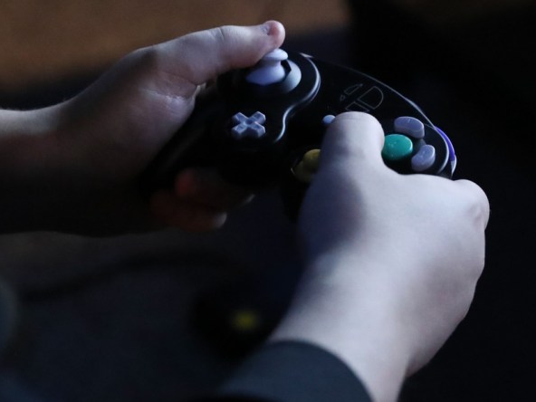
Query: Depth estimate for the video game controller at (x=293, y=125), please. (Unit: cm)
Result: around 57.9 cm
